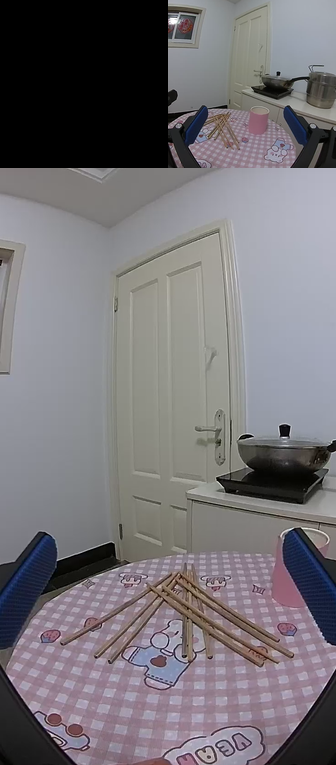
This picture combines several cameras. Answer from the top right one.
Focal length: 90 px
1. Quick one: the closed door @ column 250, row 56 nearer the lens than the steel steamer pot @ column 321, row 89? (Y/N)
N.
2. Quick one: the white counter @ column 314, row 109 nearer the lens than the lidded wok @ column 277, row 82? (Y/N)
Y.
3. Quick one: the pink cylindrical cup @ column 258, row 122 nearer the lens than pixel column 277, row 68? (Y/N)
Y.
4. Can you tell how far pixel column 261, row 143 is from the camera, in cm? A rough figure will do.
31 centimetres.
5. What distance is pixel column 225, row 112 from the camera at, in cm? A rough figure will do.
Roughly 53 centimetres from the viewpoint.
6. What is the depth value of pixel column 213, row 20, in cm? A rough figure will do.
141 centimetres from the camera.
